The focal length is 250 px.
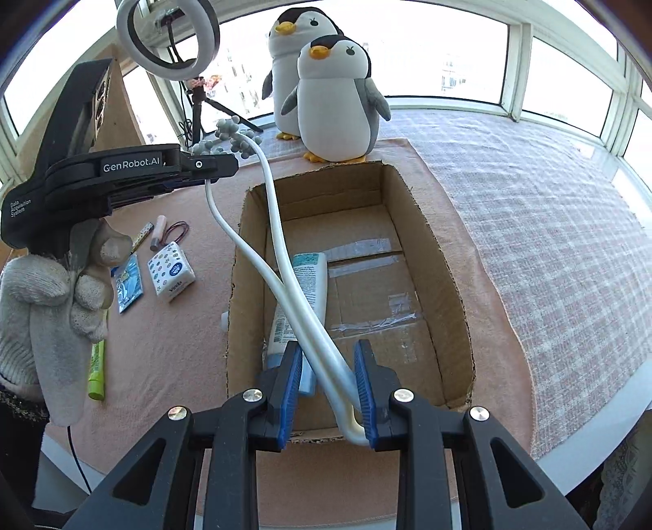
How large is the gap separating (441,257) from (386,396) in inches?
5.66

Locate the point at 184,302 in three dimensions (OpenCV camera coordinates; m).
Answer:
(-0.180, 0.025, 0.279)

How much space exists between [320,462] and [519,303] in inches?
10.14

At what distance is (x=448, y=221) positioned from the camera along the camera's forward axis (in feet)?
0.935

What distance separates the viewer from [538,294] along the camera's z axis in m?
0.219

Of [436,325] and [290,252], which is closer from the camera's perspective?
[436,325]

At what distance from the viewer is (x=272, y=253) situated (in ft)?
0.941

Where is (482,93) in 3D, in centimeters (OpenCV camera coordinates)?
(44.3, -54.0, 45.7)

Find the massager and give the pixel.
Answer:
(285, 261)

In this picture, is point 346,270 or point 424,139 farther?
point 424,139

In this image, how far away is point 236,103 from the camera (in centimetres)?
46.9

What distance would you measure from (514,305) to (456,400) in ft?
0.454

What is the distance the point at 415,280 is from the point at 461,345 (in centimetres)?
9.3

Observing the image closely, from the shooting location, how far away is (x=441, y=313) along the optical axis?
0.193 m

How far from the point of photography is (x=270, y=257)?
11.16 inches

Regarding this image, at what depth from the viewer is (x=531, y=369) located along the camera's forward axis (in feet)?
0.594

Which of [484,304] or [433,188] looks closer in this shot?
[484,304]

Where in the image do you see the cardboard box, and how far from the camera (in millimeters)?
[432, 261], 203 millimeters

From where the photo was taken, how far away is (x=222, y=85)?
412 millimetres
